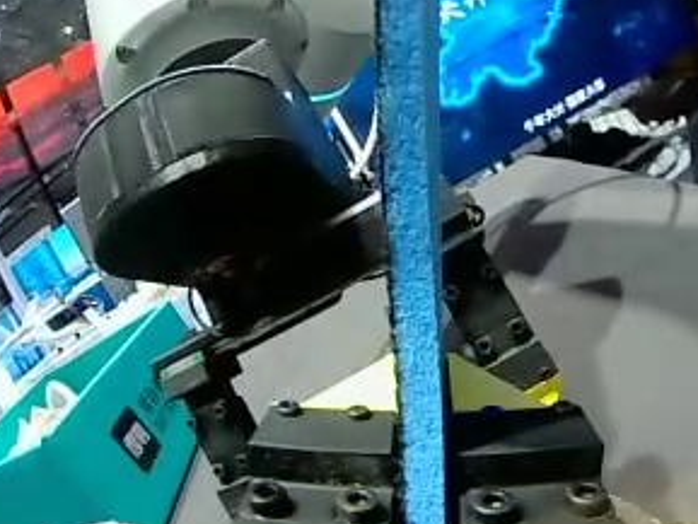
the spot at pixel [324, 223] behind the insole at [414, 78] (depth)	0.11 m
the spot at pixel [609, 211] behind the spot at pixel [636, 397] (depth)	0.23 m
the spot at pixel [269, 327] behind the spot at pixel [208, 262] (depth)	0.03 m
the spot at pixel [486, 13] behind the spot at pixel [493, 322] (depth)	1.98 m
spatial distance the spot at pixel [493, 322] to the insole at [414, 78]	0.11 m
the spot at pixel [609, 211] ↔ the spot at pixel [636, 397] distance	0.29 m
